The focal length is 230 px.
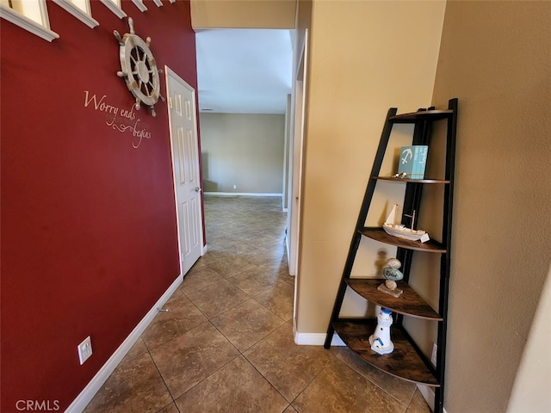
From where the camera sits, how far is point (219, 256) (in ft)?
10.2

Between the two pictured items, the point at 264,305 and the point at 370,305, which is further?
the point at 264,305

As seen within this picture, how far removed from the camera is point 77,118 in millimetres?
1146

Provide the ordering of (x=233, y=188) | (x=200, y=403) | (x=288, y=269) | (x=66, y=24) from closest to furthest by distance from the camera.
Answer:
1. (x=66, y=24)
2. (x=200, y=403)
3. (x=288, y=269)
4. (x=233, y=188)

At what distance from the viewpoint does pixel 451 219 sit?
1.10 metres

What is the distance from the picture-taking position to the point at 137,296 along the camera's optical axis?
1.69 m

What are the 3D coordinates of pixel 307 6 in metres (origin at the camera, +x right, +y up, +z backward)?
(0.21, 1.31, -1.50)

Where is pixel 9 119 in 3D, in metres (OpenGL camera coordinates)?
(-1.00, 0.33, -0.86)

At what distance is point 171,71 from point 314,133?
1627mm

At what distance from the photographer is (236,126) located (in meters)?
7.41

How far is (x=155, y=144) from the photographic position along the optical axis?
188 centimetres

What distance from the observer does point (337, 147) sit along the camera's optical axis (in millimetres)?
1340

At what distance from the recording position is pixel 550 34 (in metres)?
0.71

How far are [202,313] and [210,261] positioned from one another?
1.03 m

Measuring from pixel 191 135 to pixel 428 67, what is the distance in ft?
7.46

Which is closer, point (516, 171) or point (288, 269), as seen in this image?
point (516, 171)

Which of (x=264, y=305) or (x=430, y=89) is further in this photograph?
(x=264, y=305)

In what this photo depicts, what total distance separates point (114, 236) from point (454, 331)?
1.93 meters

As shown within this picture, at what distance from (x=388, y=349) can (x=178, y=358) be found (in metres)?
1.34

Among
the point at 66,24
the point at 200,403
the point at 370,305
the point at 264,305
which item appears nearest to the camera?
the point at 66,24

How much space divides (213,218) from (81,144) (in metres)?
3.91

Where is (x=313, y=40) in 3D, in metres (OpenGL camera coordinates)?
(0.21, 0.90, -1.24)

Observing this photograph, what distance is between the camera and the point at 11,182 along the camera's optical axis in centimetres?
87
